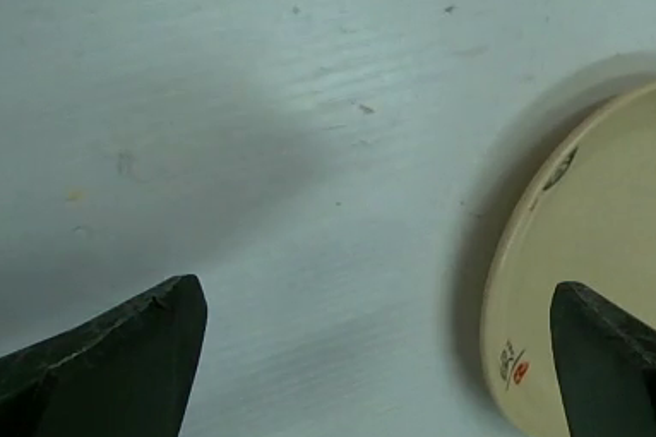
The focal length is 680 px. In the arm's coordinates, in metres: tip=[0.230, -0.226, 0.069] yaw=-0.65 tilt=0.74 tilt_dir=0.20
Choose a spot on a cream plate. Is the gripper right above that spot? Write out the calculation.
Cream plate: at (643, 245)
Going straight down, the gripper lands at: (285, 223)
Error right in the image ≈ 0.145 m
Error up in the image ≈ -0.035 m
Image right, in the arm's axes = (cos(yaw), sin(yaw)) = (cos(-0.65), sin(-0.65)) = (0.796, -0.605)
Image up, in the arm's axes = (-sin(yaw), cos(yaw)) = (0.605, 0.796)
Move = error right × image right + error up × image up = 0.145 × (0.796, -0.605) + (-0.035) × (0.605, 0.796) = (0.094, -0.116) m
Goal = tip + move = (0.230, -0.226) + (0.094, -0.116) = (0.324, -0.342) m
Distance to move = √(0.094² + (-0.116)²) = 0.149 m
Lined up (within 0.02 m)? 0.149 ≥ 0.02, so no
